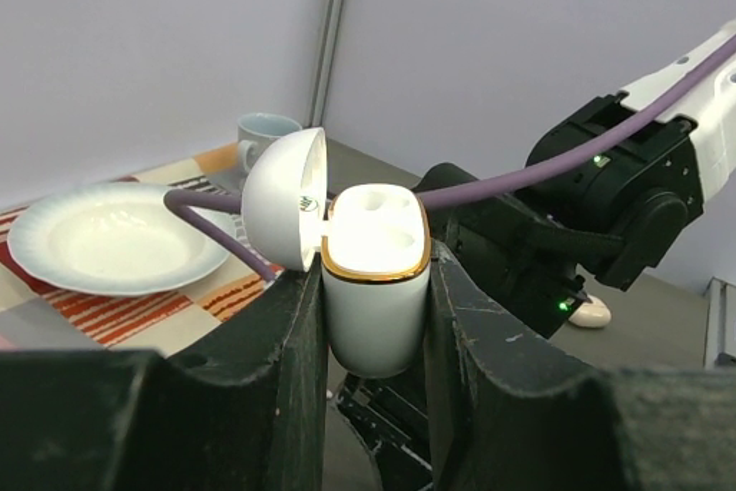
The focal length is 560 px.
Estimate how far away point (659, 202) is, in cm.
26.6
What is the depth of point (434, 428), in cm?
10.4
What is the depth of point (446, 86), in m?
0.950
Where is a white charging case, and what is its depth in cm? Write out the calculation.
Location: (371, 236)
Opposite edges: (275, 142), (421, 338)
Apparent size = √((421 - 275)² + (338 - 142)²) = 244 px
Physical size ≈ 5.2 cm
Depth = focal length × physical size / apparent size = 560 × 5.2 / 244 = 11.9 cm
